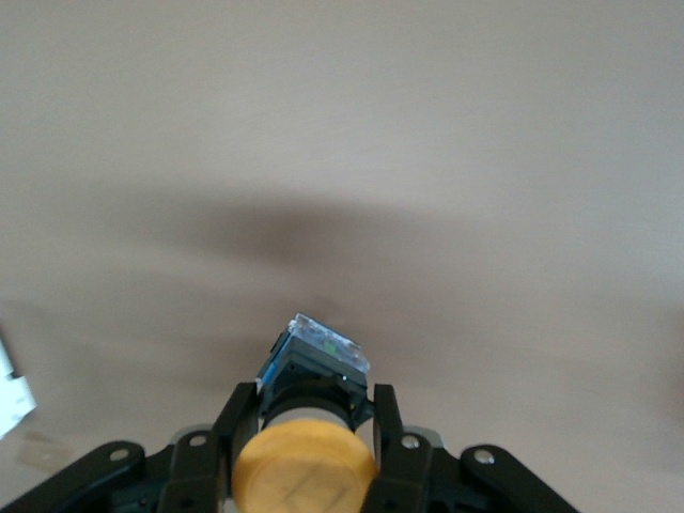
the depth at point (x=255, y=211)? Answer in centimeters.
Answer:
21.8 centimeters or so.
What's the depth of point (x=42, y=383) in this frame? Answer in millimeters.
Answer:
The camera is 228 millimeters from point (x=42, y=383).
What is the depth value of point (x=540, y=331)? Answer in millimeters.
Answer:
About 239 millimeters.
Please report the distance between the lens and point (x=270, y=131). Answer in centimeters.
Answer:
21.2 centimeters, roughly.
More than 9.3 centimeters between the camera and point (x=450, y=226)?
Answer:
yes
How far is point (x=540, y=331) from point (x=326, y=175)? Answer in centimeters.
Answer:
Around 15.2 centimeters.
